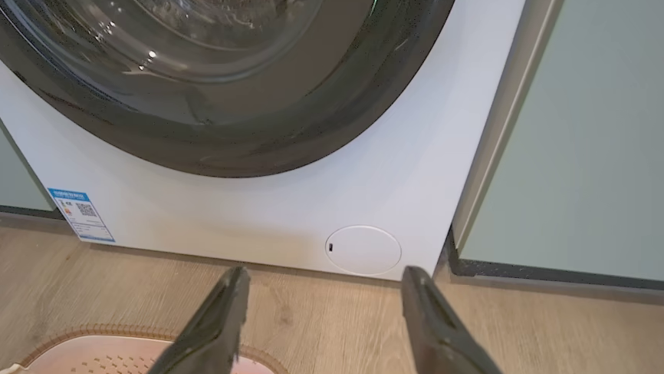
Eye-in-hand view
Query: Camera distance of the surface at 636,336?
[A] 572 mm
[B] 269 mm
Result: A
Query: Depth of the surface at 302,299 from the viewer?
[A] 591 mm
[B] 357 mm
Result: A
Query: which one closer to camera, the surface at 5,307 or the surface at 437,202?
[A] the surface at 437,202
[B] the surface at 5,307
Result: A
